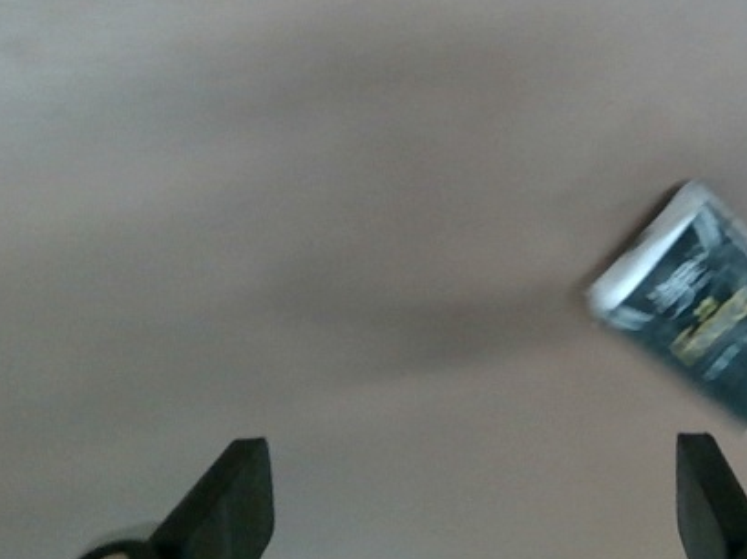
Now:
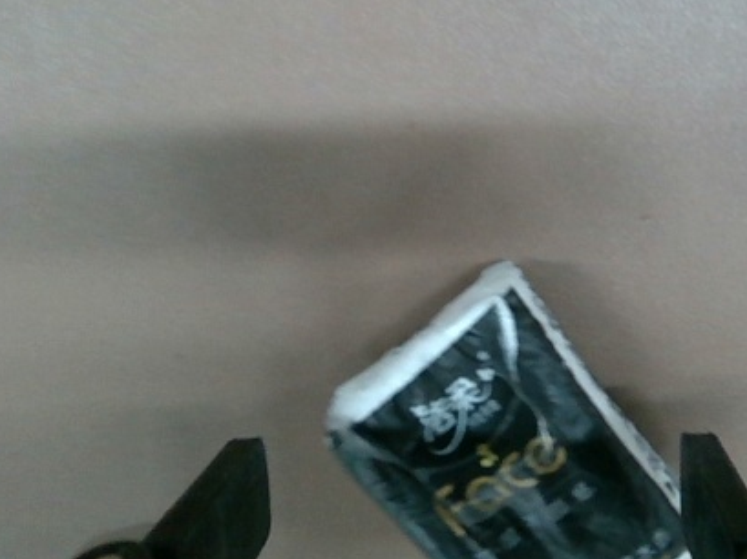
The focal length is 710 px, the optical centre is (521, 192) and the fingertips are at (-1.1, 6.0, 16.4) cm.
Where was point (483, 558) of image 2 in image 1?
[716, 366]
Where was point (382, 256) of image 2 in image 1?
[603, 197]
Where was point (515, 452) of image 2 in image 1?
[729, 299]
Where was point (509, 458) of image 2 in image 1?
[725, 303]
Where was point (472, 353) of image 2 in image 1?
[690, 245]
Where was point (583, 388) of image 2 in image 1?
out of view
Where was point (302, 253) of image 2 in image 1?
[542, 209]
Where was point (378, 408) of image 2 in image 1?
[634, 289]
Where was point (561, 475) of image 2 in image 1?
out of view
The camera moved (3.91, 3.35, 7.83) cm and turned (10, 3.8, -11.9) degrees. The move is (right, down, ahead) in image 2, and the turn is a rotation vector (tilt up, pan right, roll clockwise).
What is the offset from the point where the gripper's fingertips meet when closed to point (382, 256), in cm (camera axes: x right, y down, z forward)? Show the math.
Match in image 1: (603, 197)
Lens distortion: small
Without the rotation = (603, 197) rotated by (-10, -3.8, 11.9) degrees = (541, 333)
Shift in x = 541 - 382 = 159 px
Pixels from centre = 541 - 521 = 20 px
Depth = (focal length * move right - pixels from centre * move ahead) / shift = (710 * 3.91 - 20 * 7.83) / 159 = (2776.1 - 156.6) / 159 = 2619.5 / 159 = 16.5 cm
Right of the camera = (x - centre x) * depth / focal length = (382 - 521) * 16.5 / 710 = -3.2 cm
Down from the camera = (y - centre y) * depth / focal length = (256 - 192) * 16.5 / 710 = 1.5 cm
Offset = (right, down, depth) - fingertips = (-3.2, 1.5, 16.5) - (-1.1, 6.0, 16.4) = (-2.1, -4.5, 0.1) cm
If I closed now, would that point be between the fingertips? no
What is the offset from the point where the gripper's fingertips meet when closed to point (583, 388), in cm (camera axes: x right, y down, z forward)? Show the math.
Match in image 1: out of view, so can't triangulate
Depth: about 16.0 cm
Right of the camera = (x - centre x) * depth / focal length = (583 - 521) * 16.0 / 710 = 1.4 cm
Down from the camera = (y - centre y) * depth / focal length = (388 - 192) * 16.0 / 710 = 4.4 cm
Offset = (right, down, depth) - fingertips = (1.4, 4.4, 16.0) - (-1.1, 6.0, 16.4) = (2.5, -1.6, -0.4) cm
If I closed now, would that point be between the fingertips? maybe
